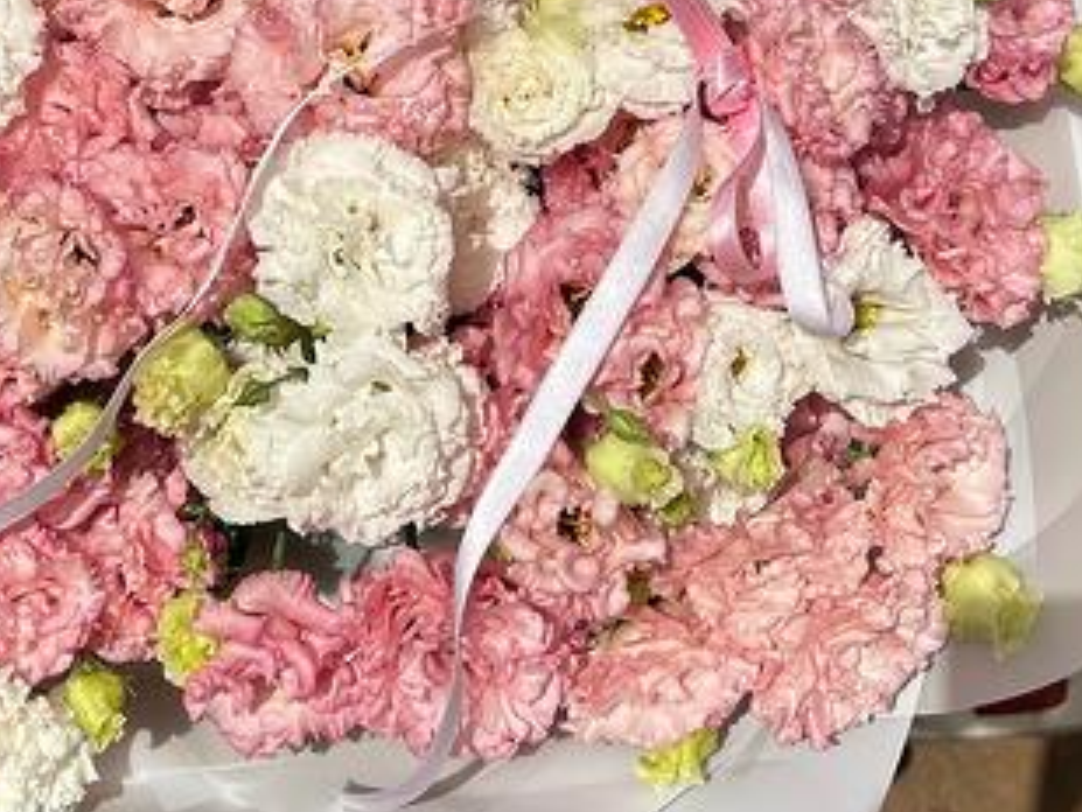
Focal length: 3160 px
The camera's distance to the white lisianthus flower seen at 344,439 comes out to 857 millimetres.
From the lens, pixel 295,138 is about 872 millimetres away.
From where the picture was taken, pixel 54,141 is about 894 millimetres away.
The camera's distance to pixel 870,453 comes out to 952 millimetres.
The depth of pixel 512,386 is 885 millimetres.
